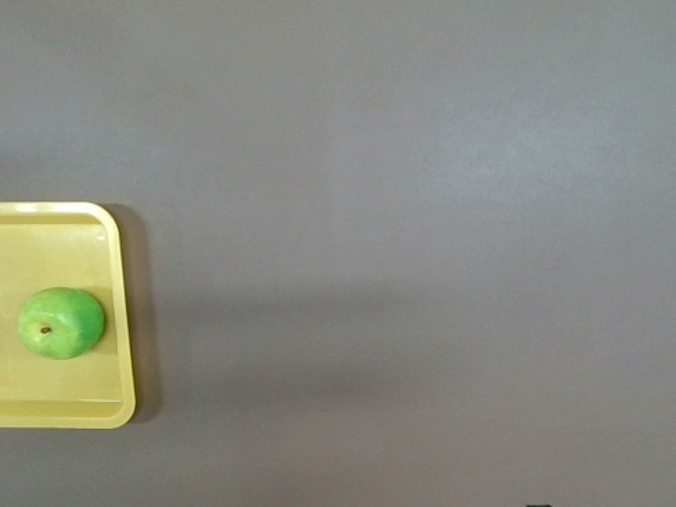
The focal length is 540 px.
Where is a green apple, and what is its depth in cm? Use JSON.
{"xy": [60, 318], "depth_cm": 57.4}
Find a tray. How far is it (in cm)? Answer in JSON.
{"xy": [14, 251], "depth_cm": 62.8}
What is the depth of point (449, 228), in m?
0.601
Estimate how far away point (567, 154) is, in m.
0.578
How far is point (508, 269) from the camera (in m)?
0.606
